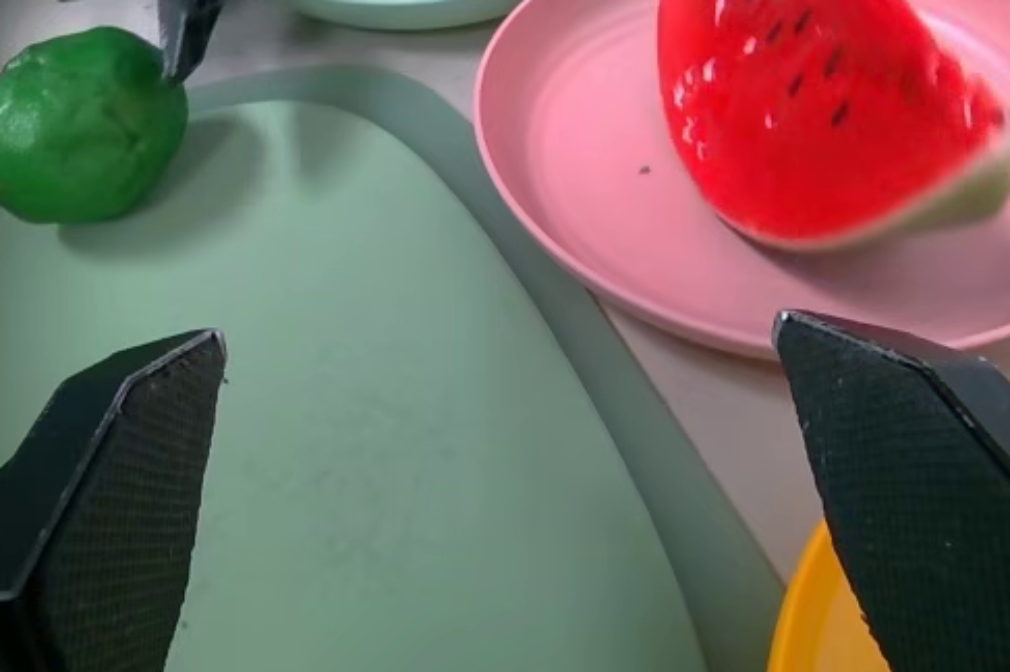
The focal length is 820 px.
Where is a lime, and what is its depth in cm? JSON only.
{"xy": [79, 129], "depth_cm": 24.5}
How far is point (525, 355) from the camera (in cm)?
22.6
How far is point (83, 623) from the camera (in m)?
0.062
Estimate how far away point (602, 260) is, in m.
0.241
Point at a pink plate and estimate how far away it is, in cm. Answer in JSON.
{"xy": [602, 158], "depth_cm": 26.8}
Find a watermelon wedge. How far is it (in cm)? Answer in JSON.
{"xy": [816, 67], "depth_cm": 20.6}
